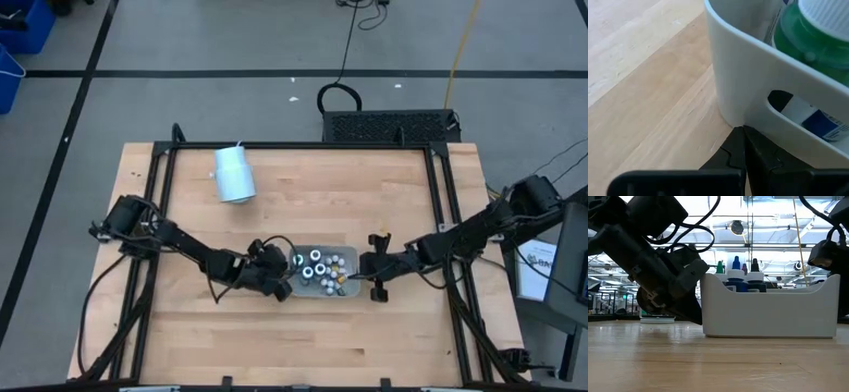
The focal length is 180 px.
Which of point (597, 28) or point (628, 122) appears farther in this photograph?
point (597, 28)

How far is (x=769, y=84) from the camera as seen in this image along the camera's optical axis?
6.8cm

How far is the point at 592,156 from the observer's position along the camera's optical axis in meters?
0.113

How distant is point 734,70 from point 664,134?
2.95 inches

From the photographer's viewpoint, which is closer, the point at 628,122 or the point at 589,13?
the point at 628,122

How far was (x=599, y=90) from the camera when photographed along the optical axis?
5.37 inches

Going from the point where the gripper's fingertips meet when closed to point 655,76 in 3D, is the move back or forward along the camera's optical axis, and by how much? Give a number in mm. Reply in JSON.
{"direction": "forward", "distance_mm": 37}

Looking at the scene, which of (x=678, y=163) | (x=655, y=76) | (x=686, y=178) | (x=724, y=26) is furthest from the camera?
(x=655, y=76)

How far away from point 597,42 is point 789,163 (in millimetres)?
181

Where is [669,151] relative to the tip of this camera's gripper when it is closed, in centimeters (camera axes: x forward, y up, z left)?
(0.8, -1.5, 4.6)

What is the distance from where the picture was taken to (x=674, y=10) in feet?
0.623

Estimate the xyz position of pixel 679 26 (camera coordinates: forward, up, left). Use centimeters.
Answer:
(17.8, 7.1, 3.9)

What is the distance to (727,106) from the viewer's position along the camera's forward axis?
103mm

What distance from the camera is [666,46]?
0.534 ft

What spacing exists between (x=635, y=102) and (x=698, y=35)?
86 mm

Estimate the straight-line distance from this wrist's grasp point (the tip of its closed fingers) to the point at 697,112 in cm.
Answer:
3.9

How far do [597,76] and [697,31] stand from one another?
0.315 feet

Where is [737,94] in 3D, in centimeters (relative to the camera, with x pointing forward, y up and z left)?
(8.6, 0.2, -1.0)

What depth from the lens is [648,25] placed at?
176mm

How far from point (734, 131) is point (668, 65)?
0.292ft

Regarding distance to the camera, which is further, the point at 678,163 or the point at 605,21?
the point at 605,21

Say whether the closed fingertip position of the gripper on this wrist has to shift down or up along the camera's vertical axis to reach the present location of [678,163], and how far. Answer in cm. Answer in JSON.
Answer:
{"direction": "down", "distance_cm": 2.2}

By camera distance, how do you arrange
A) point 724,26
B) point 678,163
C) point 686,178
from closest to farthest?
point 686,178 → point 724,26 → point 678,163

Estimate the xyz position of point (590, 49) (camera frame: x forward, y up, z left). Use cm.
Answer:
(15.6, 4.2, 11.1)

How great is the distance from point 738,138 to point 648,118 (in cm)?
7.3

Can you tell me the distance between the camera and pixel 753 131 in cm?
9.5

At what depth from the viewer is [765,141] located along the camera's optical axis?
0.081 m
